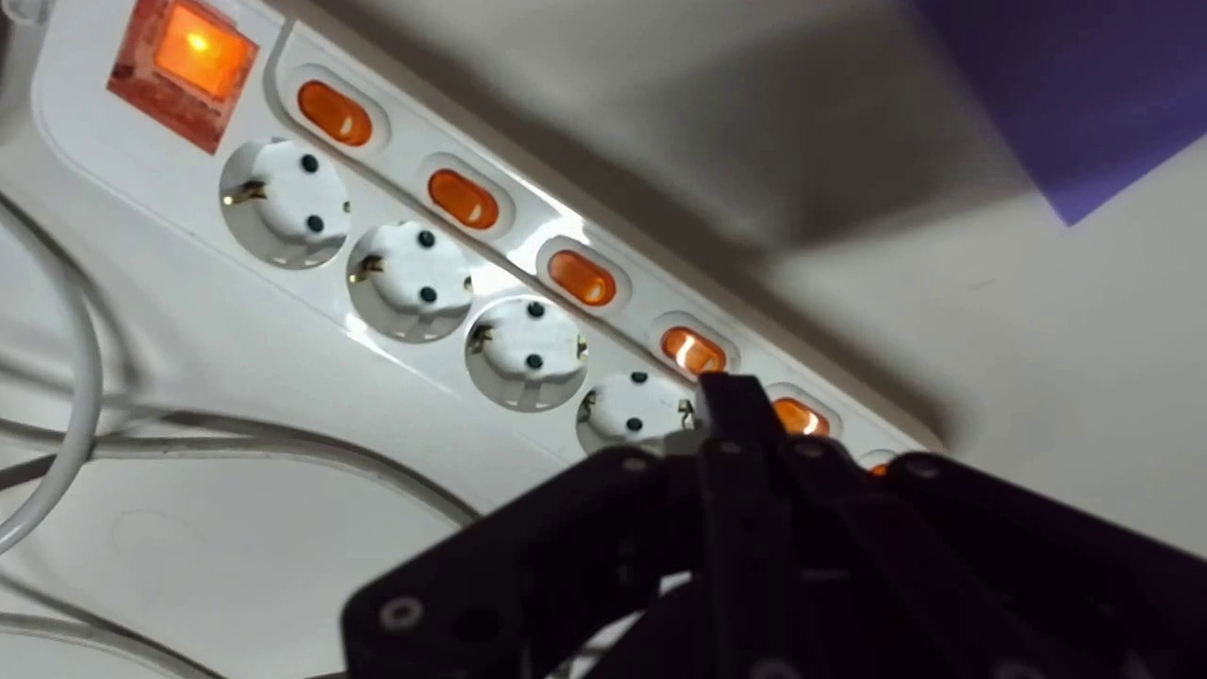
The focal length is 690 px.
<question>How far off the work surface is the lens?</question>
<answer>The camera is at 23.3 cm.</answer>
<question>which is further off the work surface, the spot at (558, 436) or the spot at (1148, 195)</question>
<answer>The spot at (558, 436) is higher.</answer>
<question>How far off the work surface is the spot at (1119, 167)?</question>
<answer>It's 0.0 cm up.</answer>
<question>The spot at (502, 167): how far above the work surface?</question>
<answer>It's 3.9 cm up.</answer>
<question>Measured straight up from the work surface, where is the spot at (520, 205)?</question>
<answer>It's 4.1 cm up.</answer>
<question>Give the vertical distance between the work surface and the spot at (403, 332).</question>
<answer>Its height is 3.8 cm.</answer>
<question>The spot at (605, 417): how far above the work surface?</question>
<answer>Its height is 3.6 cm.</answer>
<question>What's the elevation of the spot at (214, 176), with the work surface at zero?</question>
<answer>Its height is 4.0 cm.</answer>
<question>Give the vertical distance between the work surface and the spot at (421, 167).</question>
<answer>Its height is 3.9 cm.</answer>
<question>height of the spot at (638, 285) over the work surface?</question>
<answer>Its height is 4.2 cm.</answer>
